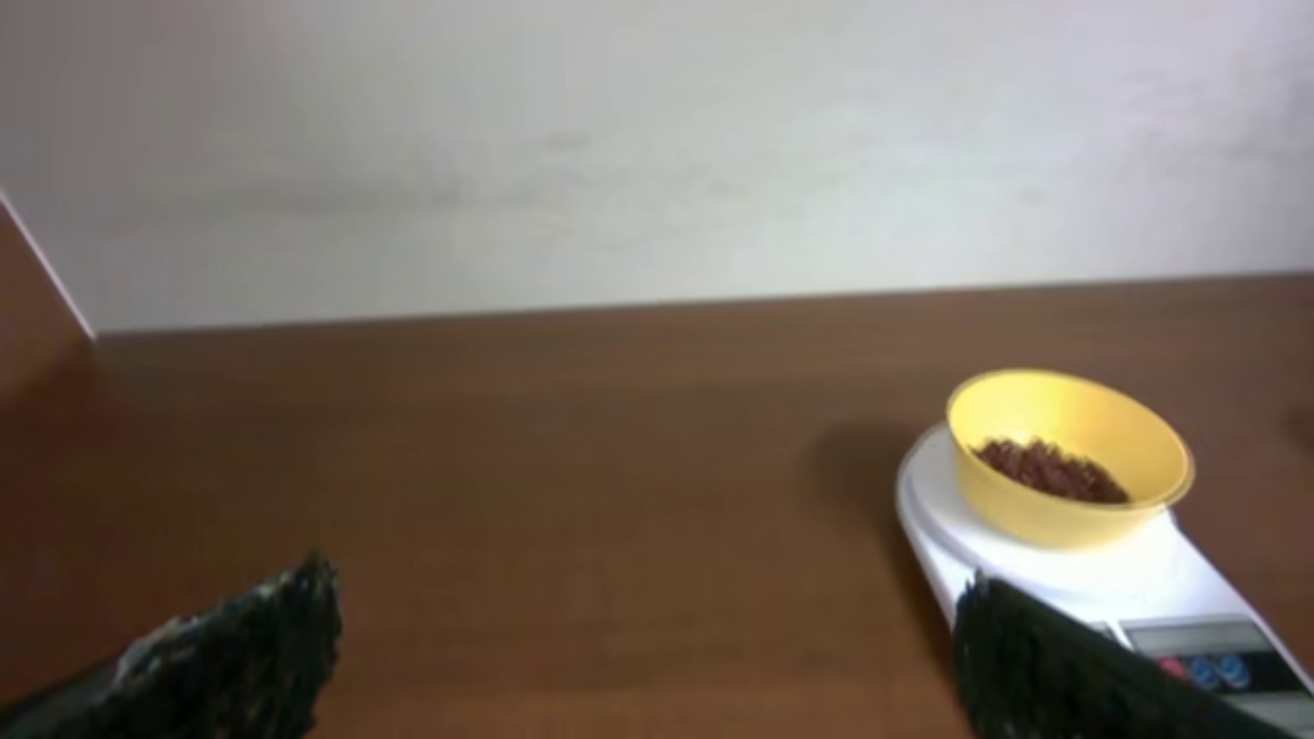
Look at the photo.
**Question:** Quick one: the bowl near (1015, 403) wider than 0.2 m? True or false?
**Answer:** False

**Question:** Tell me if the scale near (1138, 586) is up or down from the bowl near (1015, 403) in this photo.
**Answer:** down

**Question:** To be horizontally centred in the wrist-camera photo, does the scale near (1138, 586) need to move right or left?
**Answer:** left

